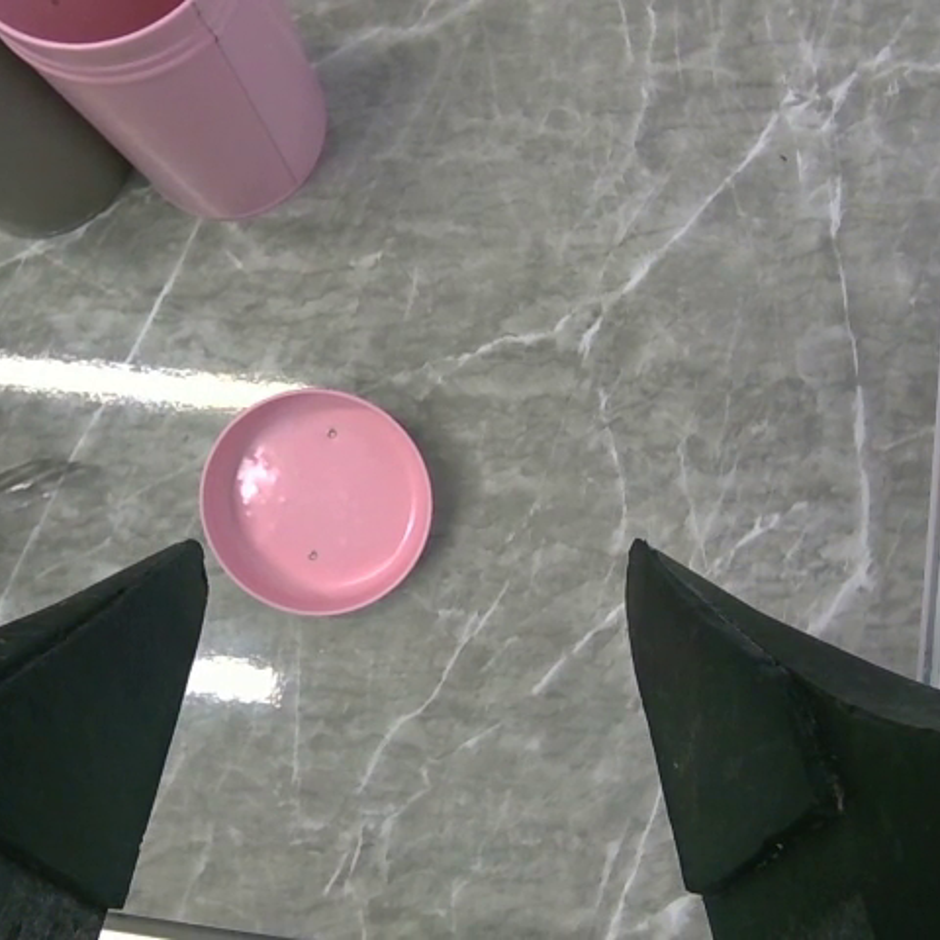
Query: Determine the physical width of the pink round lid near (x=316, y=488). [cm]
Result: 11.3 cm.
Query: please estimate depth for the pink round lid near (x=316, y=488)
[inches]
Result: 15.5 in.
